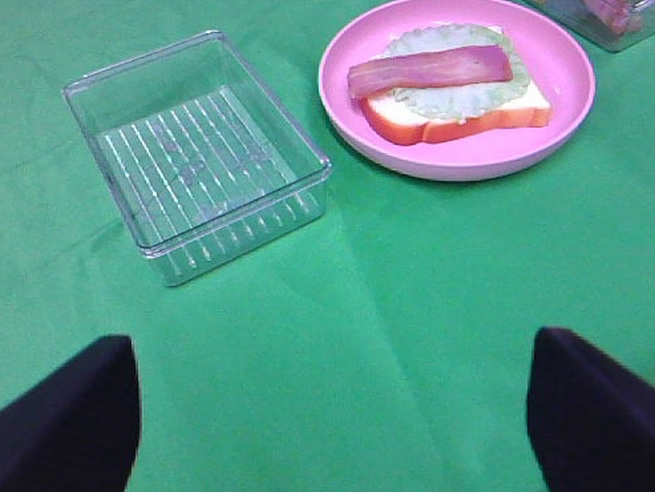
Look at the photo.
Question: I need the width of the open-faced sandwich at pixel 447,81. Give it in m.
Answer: roughly 0.137 metres

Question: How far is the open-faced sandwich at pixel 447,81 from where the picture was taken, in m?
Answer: About 0.506 metres from the camera.

